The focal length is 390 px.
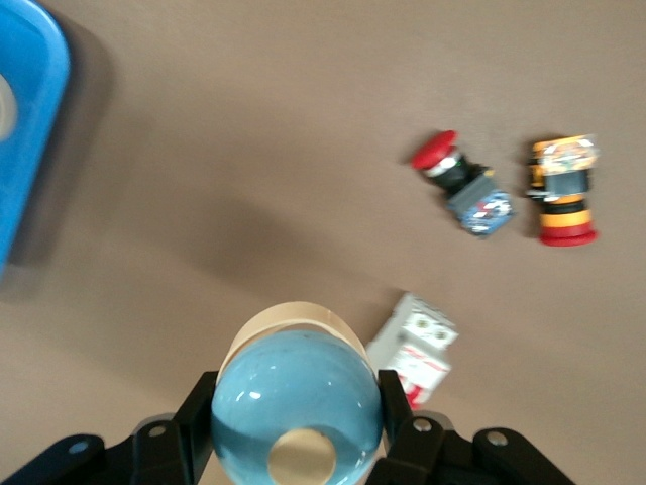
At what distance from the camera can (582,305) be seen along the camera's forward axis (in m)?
0.321

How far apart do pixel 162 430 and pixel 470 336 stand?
28.6 centimetres

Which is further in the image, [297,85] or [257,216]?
[257,216]

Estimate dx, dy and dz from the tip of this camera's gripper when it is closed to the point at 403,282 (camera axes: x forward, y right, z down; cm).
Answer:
(16.6, 7.6, -2.7)

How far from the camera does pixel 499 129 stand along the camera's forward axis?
291mm

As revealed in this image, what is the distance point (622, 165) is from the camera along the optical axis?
0.289m

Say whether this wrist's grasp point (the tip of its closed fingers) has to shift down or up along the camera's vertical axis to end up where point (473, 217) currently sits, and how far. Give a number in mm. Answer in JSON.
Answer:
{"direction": "up", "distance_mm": 79}

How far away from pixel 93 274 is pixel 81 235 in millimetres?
37

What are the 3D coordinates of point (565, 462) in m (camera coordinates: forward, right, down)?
(0.360, 0.224, 0.203)

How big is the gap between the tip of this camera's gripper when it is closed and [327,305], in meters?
0.178

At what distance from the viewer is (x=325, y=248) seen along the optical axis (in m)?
0.327

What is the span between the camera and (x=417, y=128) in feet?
0.971

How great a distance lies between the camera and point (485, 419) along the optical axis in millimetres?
358

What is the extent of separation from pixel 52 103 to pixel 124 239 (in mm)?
118

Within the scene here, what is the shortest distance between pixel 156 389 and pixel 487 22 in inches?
16.70

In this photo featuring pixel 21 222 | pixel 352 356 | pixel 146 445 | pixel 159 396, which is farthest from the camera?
pixel 159 396

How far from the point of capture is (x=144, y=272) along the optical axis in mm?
349

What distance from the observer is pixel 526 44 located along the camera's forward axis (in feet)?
0.899

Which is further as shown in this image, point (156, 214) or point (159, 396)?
point (159, 396)

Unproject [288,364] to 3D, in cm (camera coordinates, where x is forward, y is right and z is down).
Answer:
(12.0, -1.1, 3.7)

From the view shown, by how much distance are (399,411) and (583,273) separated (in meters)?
0.269

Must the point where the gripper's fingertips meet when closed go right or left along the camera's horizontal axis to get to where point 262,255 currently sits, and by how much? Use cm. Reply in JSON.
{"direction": "left", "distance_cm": 4.2}

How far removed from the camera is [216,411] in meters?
0.125

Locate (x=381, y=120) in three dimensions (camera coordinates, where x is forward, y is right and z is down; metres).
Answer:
(0.297, 0.042, -0.094)

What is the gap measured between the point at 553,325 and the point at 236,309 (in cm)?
27.4

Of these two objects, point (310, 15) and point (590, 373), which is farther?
point (590, 373)

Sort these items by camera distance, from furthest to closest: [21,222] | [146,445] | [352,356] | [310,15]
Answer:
1. [21,222]
2. [310,15]
3. [352,356]
4. [146,445]
